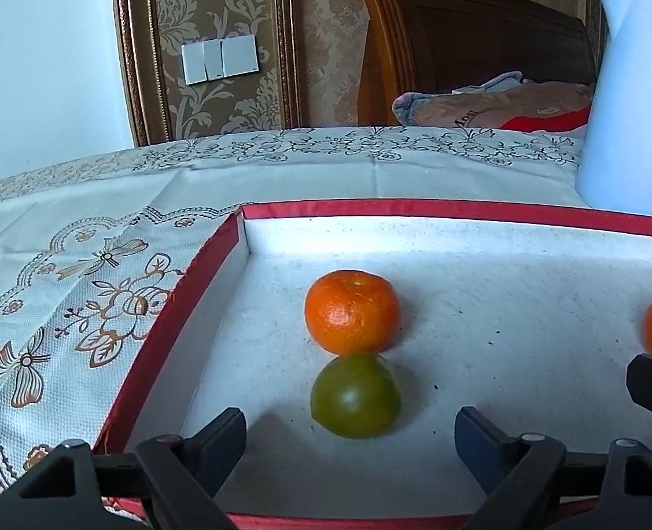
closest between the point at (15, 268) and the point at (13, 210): point at (15, 268)
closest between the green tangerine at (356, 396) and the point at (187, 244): green tangerine at (356, 396)
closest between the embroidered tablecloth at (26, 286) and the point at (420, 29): embroidered tablecloth at (26, 286)
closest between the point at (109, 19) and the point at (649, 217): point at (649, 217)
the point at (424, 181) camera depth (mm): 382
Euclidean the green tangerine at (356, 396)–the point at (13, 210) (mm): 507
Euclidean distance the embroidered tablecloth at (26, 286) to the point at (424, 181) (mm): 348
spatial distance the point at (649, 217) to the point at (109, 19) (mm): 899
